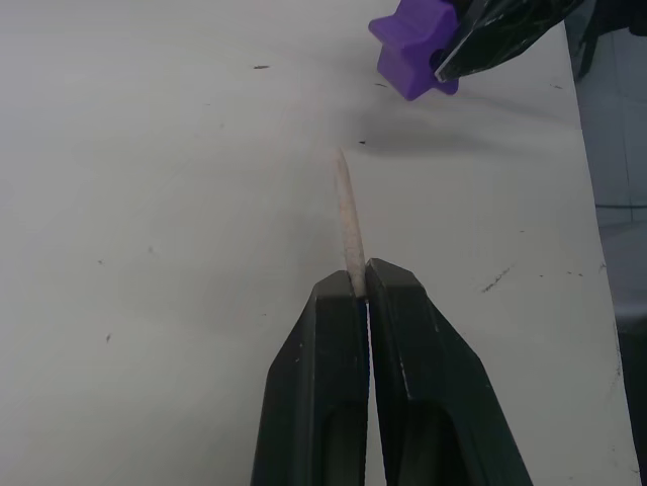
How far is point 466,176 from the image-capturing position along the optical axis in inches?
6.61

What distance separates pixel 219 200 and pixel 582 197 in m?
0.151

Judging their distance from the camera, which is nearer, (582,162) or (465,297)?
(465,297)

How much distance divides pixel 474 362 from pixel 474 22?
0.387ft

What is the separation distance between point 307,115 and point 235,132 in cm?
3.4

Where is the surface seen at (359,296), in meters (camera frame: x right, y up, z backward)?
(0.008, -0.013, -0.093)

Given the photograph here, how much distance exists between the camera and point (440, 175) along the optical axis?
16.7 cm

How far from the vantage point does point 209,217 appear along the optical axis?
14.9 centimetres

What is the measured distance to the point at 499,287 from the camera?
0.141 meters

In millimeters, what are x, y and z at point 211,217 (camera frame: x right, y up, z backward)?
(-42, 9, -149)

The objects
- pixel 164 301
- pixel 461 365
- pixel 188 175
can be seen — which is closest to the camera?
pixel 461 365

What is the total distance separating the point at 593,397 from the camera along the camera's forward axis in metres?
0.123

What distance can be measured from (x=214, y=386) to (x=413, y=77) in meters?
0.129

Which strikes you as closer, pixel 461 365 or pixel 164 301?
pixel 461 365

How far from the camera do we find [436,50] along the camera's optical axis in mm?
144

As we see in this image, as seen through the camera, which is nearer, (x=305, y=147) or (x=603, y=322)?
(x=603, y=322)

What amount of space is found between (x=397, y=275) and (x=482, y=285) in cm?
6.9

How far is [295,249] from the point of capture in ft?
0.469

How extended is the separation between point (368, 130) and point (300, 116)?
31 millimetres

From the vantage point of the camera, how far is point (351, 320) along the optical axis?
71mm

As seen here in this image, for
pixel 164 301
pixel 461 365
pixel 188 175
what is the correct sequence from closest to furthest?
1. pixel 461 365
2. pixel 164 301
3. pixel 188 175

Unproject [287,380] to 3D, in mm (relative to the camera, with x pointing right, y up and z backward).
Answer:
(-6, -23, -65)

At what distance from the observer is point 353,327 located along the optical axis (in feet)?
0.229
